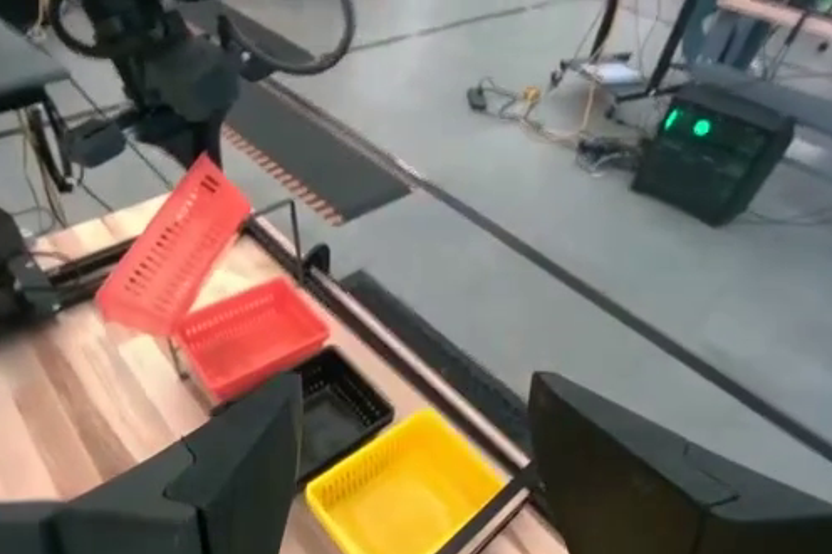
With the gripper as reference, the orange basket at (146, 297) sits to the left.
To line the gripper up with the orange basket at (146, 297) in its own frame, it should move 7.6 in left and 3.7 in down.
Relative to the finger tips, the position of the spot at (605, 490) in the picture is lower.
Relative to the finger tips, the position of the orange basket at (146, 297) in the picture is higher.
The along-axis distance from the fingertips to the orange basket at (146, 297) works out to 12.5 in.
